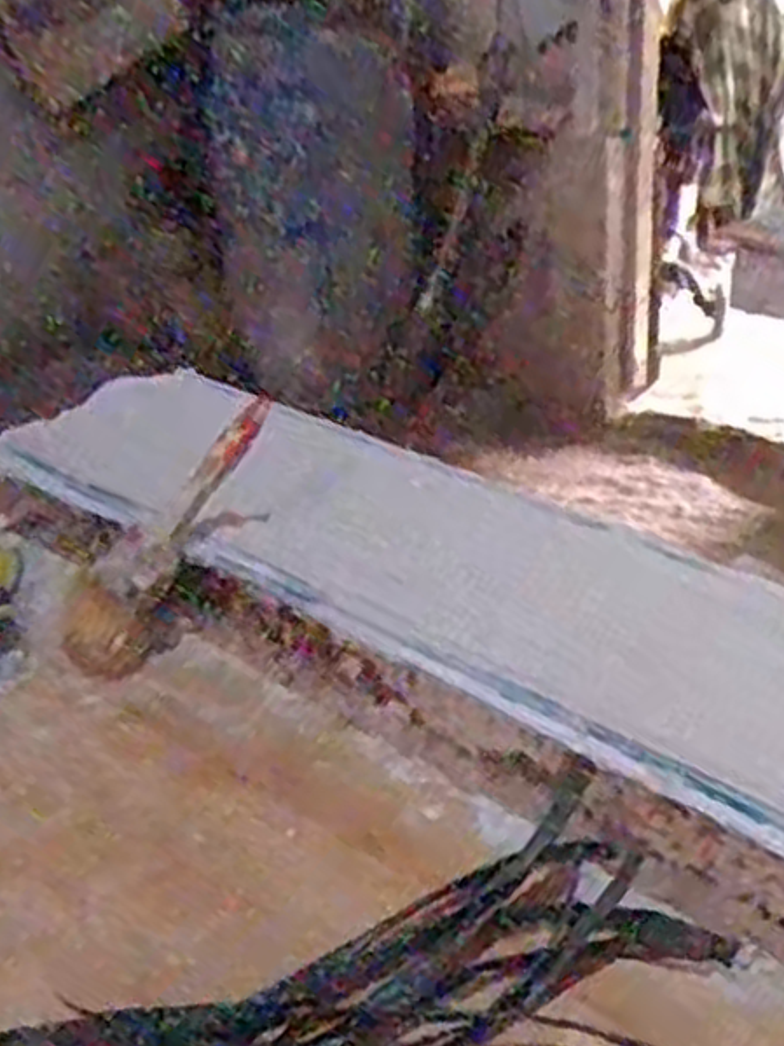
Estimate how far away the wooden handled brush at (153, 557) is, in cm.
78.4
